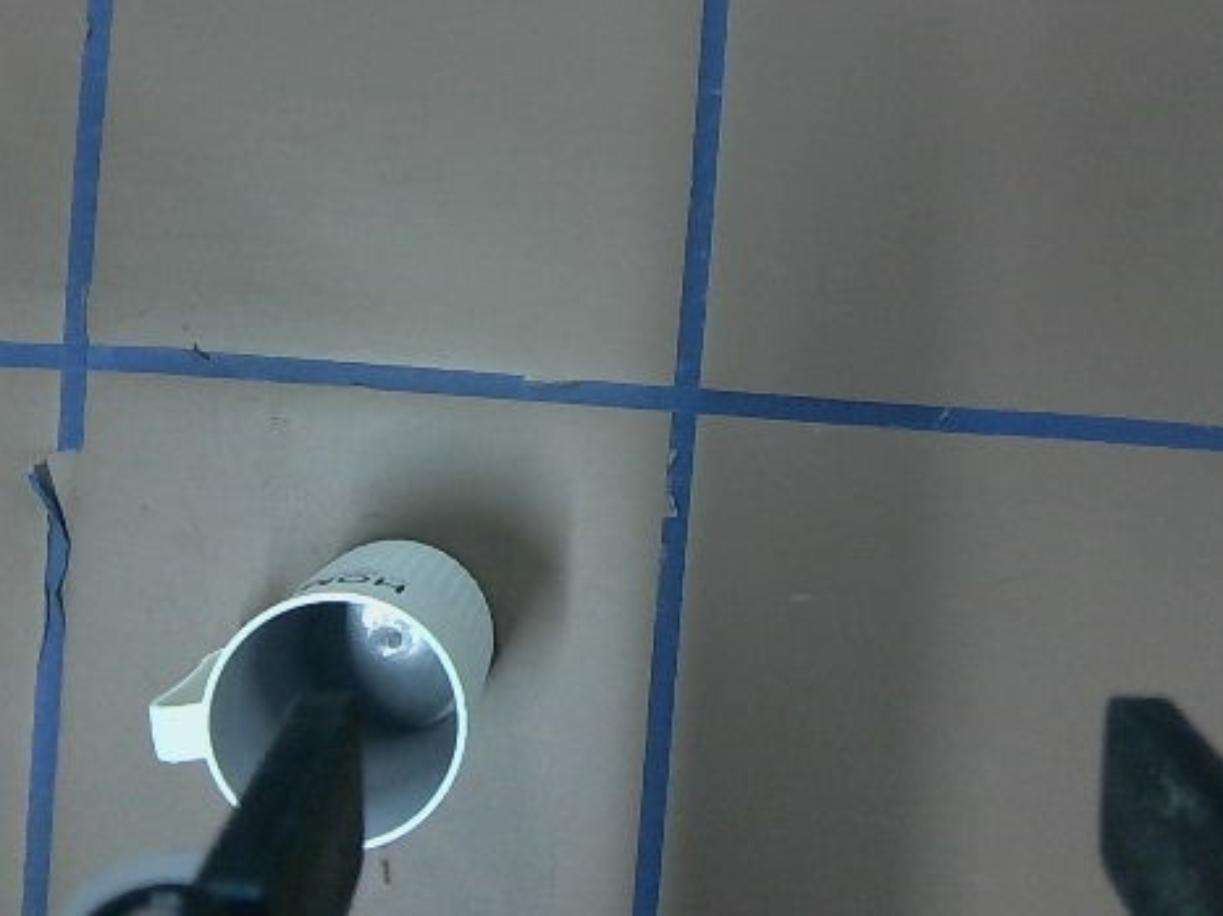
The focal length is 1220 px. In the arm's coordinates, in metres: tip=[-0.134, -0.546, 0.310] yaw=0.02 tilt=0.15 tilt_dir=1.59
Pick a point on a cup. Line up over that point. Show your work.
Cup: pixel (392, 599)
Spot straight below the gripper: (669, 469)
Error right in the picture: about -0.091 m
Error up in the picture: about -0.030 m
Picture right, in the arm's axes = (cos(yaw), sin(yaw)) = (cos(0.02), sin(0.02)) = (1.000, 0.020)
Picture up, in the arm's axes = (-sin(yaw), cos(yaw)) = (-0.020, 1.000)
Move = error right * picture right + error up * picture up = -0.091 * (1.000, 0.020) + (-0.030) * (-0.020, 1.000) = (-0.090, -0.032) m
New position = tip + move = (-0.134, -0.546) + (-0.090, -0.032) = (-0.224, -0.578) m
Length of the move = sqrt((-0.090)^2 + (-0.032)^2) = 0.096 m
Lined up already (within 0.02 m)? 0.096 >= 0.02, so no
